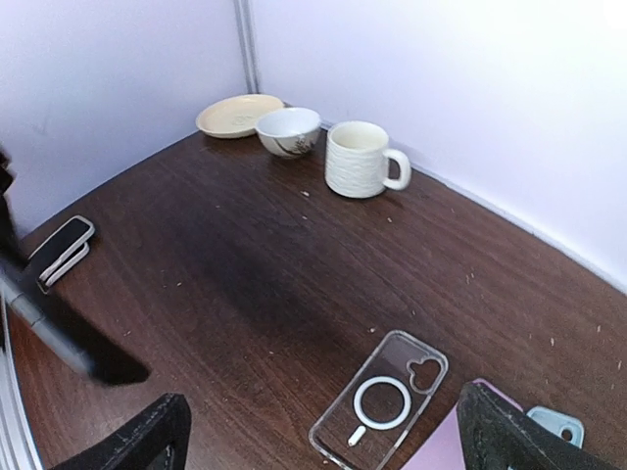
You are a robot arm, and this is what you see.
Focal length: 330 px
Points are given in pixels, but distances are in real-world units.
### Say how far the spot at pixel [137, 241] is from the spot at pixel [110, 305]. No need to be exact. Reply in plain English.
It's about 119 mm.

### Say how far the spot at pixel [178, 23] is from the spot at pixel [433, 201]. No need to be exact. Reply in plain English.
It's about 642 mm.

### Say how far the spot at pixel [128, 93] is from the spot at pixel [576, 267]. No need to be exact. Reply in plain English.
It's about 886 mm.

